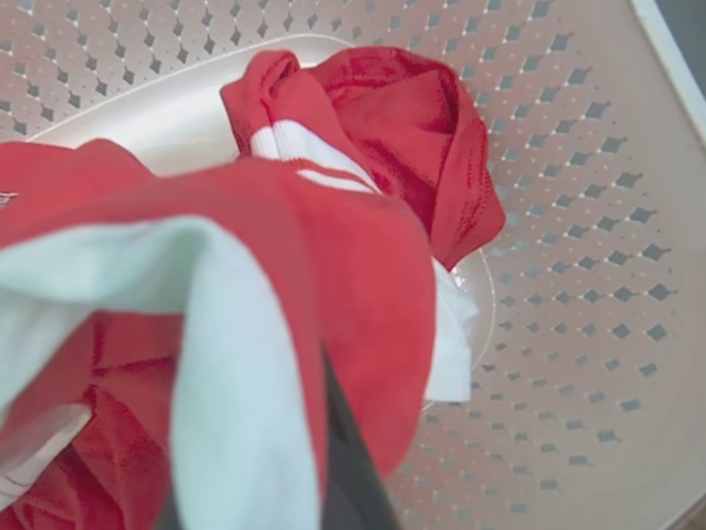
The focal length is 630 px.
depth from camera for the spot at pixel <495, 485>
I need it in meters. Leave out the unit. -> 0.203
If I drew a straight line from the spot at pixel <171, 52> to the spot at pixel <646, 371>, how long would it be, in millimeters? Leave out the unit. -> 213
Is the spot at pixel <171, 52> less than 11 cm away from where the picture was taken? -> No
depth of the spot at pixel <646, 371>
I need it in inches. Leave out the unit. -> 8.0
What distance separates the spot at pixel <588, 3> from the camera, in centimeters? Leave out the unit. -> 20.2
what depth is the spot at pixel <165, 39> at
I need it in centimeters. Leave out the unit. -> 25.0
